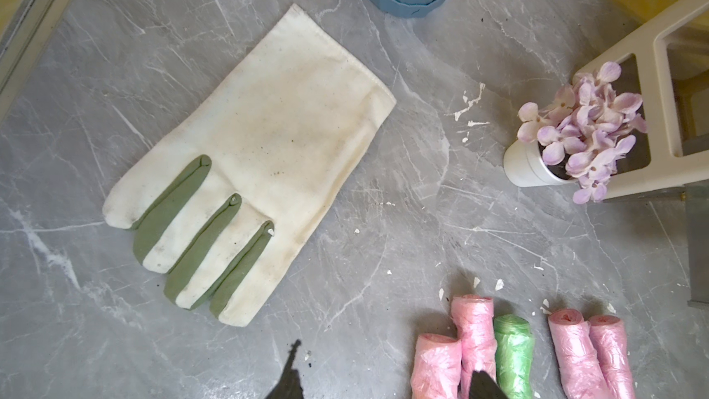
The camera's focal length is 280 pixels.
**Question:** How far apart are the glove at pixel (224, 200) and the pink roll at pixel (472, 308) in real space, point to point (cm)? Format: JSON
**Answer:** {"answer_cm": 23.5}

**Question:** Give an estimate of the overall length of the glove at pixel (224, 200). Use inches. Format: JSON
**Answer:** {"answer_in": 9.7}

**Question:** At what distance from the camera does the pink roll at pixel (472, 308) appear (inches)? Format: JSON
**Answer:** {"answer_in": 10.2}

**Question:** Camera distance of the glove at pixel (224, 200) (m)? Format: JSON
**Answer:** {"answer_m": 0.230}

